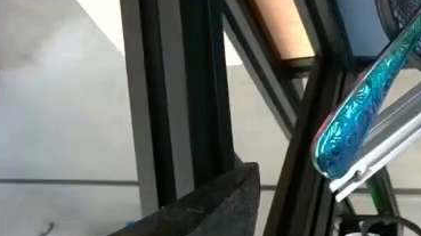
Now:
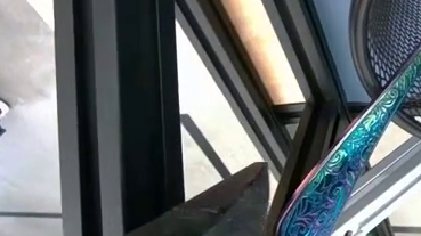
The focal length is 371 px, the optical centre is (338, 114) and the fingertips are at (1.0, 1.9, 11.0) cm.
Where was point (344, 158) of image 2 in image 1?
[368, 91]
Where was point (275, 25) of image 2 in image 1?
out of view
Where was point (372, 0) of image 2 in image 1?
out of view
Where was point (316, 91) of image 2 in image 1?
[325, 46]
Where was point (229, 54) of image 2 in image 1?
[242, 8]
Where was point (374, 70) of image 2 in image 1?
[393, 13]
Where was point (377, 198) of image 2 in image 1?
[385, 141]
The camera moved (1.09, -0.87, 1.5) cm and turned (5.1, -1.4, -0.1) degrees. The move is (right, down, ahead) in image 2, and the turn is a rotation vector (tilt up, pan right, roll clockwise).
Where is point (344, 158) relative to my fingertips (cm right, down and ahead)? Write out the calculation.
In image 1: (368, 91)
Lens distortion: small
Without the rotation = (368, 91) rotated by (-5.1, 1.4, 0.1) degrees = (377, 124)
Shift in y = 124 − 158 = -34 px
Pixels from centre = 124 − 114 = 10 px
Depth = (focal length × move down − pixels from centre × move ahead) / shift = (371 × (-0.87) − 10 × 1.5) / (-34) = (-322.77 − 15) / (-34) = -337.77 / (-34) = 9.9 cm
Right of the camera = (x − centre x) × depth / focal length = (344 − 338) × 9.9 / 371 = 0.2 cm
Down from the camera = (y − centre y) × depth / focal length = (158 − 114) × 9.9 / 371 = 1.2 cm
Offset = (right, down, depth) − fingertips = (0.2, 1.2, 9.9) − (1.0, 1.9, 11.0) = (-0.8, -0.7, -1.1) cm
Between the fingers? maybe
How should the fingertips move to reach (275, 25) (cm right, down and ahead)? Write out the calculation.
In image 1: out of view, so can't triangulate
Depth by eye ≈ 19.1 cm
Right of the camera = (x − centre x) × depth / focal length = (275 − 338) × 19.1 / 371 = -3.2 cm
Down from the camera = (y − centre y) × depth / focal length = (25 − 114) × 19.1 / 371 = -4.6 cm
Offset = (right, down, depth) − fingertips = (-3.2, -4.6, 19.1) − (1.0, 1.9, 11.0) = (-4.2, -6.5, 8.1) cm
Between the fingers? no
